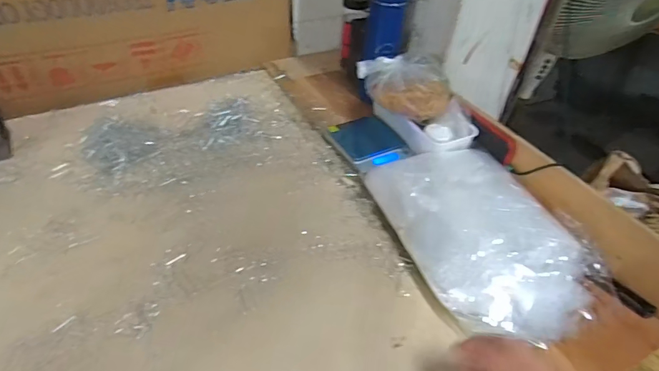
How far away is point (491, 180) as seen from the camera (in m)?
0.568

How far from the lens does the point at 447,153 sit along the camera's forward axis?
24.07 inches

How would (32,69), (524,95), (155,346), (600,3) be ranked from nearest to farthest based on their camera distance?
(155,346) < (32,69) < (600,3) < (524,95)

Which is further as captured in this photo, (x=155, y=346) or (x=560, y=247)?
(x=560, y=247)

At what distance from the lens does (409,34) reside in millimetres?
747

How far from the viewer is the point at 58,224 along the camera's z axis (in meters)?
0.547

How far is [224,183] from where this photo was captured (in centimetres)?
61.9

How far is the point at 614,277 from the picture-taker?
52.1 cm

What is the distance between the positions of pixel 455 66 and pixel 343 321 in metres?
0.480

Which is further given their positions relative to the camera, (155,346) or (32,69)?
(32,69)

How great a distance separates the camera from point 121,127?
65.1cm

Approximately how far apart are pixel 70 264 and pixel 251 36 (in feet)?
1.833

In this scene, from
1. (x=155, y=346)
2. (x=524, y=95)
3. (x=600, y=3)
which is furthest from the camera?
(x=524, y=95)

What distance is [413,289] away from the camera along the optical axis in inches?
19.58

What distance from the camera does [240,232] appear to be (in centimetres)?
55.1

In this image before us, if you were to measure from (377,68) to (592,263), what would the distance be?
40.8cm

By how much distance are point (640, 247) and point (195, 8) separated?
30.98 inches

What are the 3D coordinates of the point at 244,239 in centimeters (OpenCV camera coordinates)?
(-11.3, 7.2, 54.3)

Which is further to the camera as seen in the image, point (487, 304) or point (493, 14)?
point (493, 14)

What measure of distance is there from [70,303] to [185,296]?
123 millimetres

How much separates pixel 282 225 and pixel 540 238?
33.1 cm

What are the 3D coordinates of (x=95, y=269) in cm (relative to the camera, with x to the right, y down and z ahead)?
(-28.4, 10.2, 49.4)

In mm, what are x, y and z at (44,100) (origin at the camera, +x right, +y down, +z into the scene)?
(-513, -152, 735)
